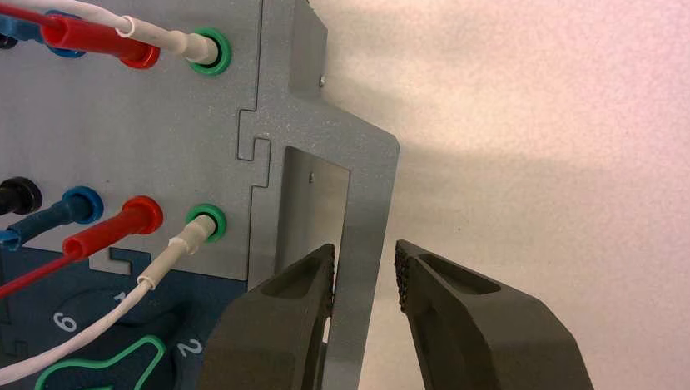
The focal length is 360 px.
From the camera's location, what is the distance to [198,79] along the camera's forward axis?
11.3 centimetres

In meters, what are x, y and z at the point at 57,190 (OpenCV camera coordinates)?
(-0.105, -0.002, 0.127)

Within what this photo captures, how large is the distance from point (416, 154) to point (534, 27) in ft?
0.29

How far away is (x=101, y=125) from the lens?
11.9 centimetres

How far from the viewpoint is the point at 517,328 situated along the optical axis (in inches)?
2.82

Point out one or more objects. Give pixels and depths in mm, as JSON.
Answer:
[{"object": "grey handle plate", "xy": [362, 242], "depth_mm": 124}]

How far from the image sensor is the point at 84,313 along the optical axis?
0.470 ft

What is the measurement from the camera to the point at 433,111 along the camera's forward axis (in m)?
0.20

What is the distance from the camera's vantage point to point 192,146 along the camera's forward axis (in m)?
0.12

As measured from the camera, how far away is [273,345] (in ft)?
0.23

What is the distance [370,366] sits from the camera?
0.808 feet

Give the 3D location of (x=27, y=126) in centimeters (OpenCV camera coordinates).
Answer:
(-11.0, -2.4, 12.1)

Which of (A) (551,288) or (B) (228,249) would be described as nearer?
(B) (228,249)

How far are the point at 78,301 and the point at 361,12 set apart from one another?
7.37 inches

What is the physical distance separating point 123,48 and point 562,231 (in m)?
0.23

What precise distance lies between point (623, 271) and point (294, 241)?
0.20 meters

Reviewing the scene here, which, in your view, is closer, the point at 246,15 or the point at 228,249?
the point at 246,15

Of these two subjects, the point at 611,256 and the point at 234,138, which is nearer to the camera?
the point at 234,138
